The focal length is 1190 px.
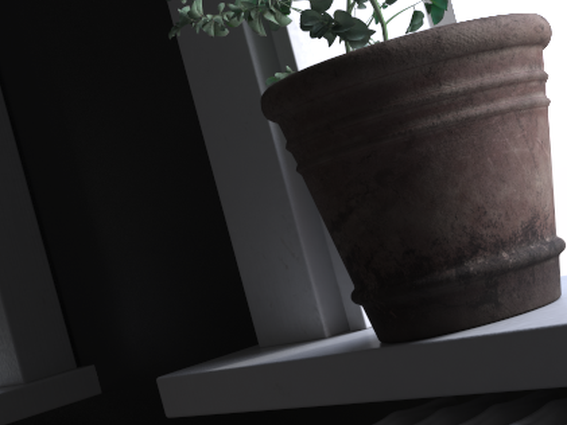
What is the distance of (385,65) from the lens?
1.33 m

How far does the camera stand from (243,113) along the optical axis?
184cm

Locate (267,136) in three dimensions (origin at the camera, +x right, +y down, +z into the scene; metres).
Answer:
(-0.02, -0.11, 1.80)

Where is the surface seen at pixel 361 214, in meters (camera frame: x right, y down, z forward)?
(0.09, 0.00, 1.41)

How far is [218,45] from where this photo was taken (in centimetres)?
185

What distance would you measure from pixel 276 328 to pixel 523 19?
703 mm

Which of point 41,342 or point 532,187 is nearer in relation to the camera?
point 532,187

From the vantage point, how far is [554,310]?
1.36m

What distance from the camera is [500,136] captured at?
1.37 m

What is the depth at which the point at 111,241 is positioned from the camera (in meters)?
2.52

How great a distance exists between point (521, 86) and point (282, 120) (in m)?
0.29

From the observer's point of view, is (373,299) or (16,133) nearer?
(373,299)

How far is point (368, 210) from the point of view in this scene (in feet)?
4.59

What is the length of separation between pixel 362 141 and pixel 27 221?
153 cm

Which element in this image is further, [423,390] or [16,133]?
[16,133]

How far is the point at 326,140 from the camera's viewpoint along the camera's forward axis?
1405mm

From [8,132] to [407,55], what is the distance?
162 cm

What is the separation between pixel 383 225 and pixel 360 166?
0.07m

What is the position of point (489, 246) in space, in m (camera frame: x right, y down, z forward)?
(0.24, 0.04, 1.38)

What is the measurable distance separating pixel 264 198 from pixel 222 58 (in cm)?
22

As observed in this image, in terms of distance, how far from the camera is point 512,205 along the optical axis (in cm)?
139
